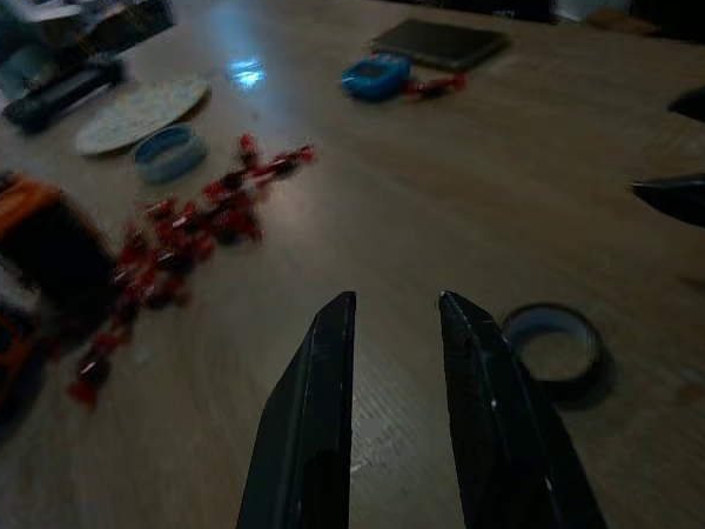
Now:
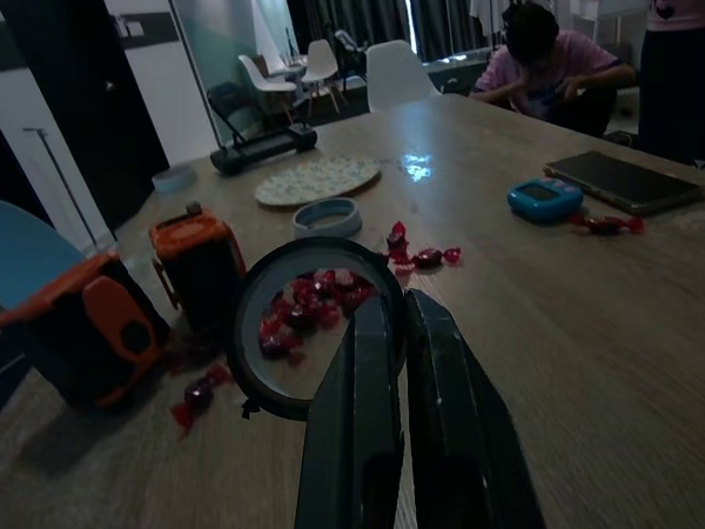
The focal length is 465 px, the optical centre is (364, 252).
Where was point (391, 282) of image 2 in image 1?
on the gripper
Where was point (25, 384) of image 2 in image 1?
out of view
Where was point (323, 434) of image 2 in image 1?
on the gripper
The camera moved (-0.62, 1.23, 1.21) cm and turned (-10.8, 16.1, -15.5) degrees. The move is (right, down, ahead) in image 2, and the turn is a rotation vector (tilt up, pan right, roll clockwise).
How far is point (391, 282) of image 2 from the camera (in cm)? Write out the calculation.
Same point in image 1: it moves with the camera, so can't triangulate
Depth ≈ 10.9 cm
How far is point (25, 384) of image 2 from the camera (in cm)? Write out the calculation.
Same point in image 1: out of view, so can't triangulate
Depth ≈ 38.1 cm
